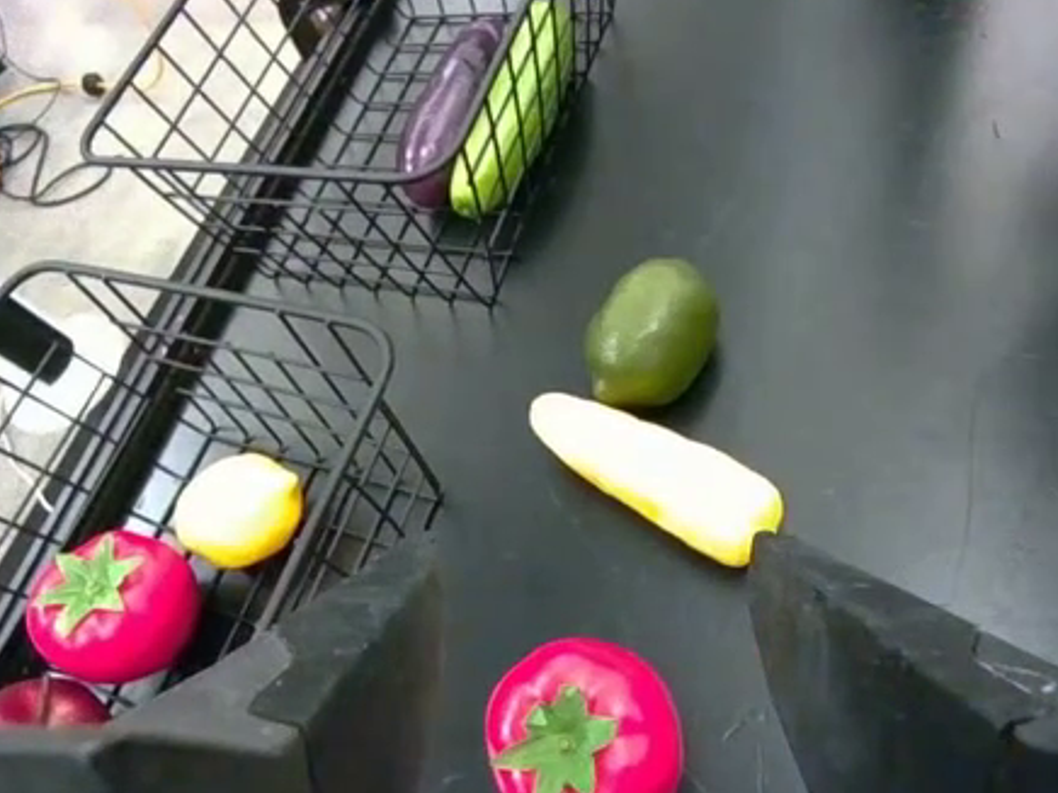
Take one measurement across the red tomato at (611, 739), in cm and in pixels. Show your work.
Physical size ~ 6.6 cm
Opposite edges: (486, 739), (680, 739)
Apparent size = 680 - 486 = 194 px
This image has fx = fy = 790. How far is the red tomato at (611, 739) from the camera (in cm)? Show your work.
Distance = focal length * physical size / apparent size = 790 * 6.6 / 194 = 26.9 cm
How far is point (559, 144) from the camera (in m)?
0.475
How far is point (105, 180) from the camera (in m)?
2.132
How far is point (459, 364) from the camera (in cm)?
42.1
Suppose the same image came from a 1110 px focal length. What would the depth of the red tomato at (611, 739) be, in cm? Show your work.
Distance = focal length * physical size / apparent size = 1110 * 6.6 / 194 = 37.8 cm
